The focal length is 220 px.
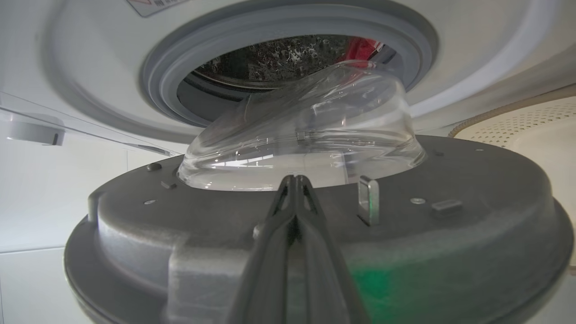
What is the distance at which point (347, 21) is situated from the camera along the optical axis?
0.418 feet

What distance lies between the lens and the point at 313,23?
0.127 meters

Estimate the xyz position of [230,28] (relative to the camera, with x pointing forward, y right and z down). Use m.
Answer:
(0.133, -0.034, -0.080)

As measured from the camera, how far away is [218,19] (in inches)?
5.13

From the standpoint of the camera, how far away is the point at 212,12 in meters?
0.125

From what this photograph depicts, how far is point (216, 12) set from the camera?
12.5 centimetres

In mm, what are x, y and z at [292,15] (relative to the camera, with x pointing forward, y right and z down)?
(122, 3, -81)

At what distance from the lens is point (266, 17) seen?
0.411ft

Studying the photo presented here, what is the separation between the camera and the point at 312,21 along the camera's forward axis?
0.416 feet

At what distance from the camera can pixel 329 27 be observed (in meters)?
0.131

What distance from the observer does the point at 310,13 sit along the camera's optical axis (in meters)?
0.119
